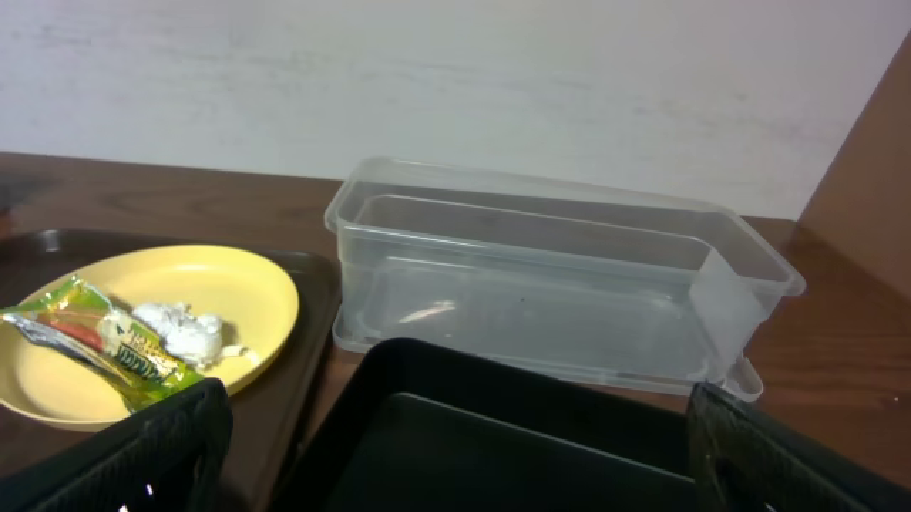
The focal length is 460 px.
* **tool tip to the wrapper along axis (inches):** 7.2
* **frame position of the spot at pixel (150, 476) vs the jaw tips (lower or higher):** lower
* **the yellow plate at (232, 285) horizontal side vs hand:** left
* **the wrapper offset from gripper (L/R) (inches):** 9.8 left
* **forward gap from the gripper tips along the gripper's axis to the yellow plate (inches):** 10.3
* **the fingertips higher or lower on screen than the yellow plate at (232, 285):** lower
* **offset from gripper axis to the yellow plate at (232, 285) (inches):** 7.2 left and 4.4 down
